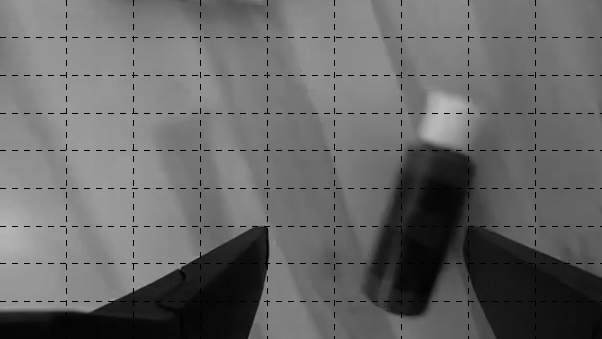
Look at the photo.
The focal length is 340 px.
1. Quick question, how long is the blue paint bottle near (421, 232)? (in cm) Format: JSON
{"answer_cm": 10.0}
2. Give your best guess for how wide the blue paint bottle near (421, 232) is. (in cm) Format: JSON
{"answer_cm": 3.1}
